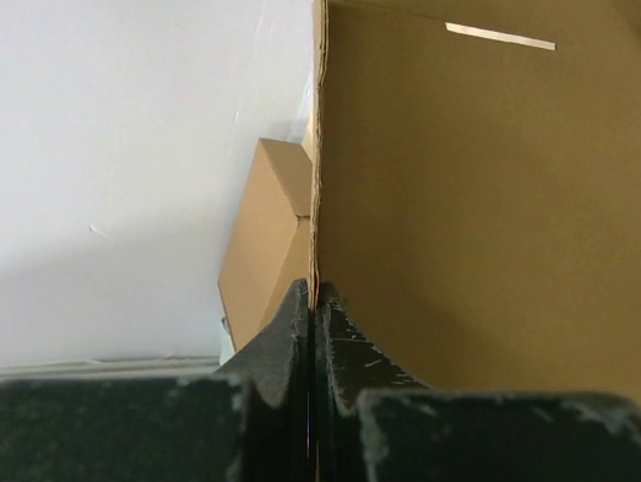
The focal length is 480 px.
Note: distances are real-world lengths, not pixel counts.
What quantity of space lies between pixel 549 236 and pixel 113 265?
0.639 metres

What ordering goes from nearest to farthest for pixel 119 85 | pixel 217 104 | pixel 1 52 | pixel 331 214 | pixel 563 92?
pixel 331 214 < pixel 563 92 < pixel 1 52 < pixel 119 85 < pixel 217 104

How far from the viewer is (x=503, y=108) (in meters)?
0.204

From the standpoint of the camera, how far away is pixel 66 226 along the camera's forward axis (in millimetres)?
641

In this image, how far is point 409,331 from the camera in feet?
0.604

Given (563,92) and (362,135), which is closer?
(362,135)

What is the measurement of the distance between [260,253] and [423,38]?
438 mm

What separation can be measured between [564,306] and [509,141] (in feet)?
0.241

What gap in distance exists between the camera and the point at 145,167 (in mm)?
639

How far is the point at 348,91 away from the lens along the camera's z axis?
0.188m

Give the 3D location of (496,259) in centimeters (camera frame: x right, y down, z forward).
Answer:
(7.3, 0.8, 19.7)

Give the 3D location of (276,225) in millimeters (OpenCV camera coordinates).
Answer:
(-52, -19, 565)

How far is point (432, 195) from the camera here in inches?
7.59

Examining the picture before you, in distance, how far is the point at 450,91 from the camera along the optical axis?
19.8 cm

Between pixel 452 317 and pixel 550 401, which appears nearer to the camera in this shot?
pixel 550 401

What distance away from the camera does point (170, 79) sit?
1.934 feet

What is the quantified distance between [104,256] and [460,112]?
24.29 inches

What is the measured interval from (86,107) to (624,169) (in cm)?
56.6

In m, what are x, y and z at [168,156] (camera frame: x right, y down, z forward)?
(-0.206, -0.114, 0.642)

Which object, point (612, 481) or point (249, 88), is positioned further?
point (249, 88)

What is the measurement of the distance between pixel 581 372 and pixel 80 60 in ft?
1.897

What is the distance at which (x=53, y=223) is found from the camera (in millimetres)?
631

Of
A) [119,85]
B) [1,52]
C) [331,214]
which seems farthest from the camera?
[119,85]
